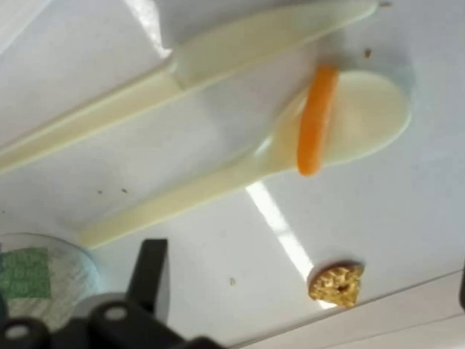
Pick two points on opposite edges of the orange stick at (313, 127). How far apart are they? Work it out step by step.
Real span: about 3.9 cm
Edge pixels: (304, 174), (326, 62)
Span in the image = sqrt((326 - 304)^2 + (174 - 62)^2) = 114 px
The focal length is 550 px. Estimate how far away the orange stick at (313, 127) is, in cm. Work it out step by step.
Distance = focal length * real span / span in the image = 550 * 3.9 / 114 = 18.8 cm
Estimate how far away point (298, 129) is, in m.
0.200
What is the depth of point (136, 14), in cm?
16.6
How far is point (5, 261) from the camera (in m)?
0.227
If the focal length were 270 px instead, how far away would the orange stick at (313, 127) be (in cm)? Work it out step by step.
Distance = focal length * real span / span in the image = 270 * 3.9 / 114 = 9.2 cm
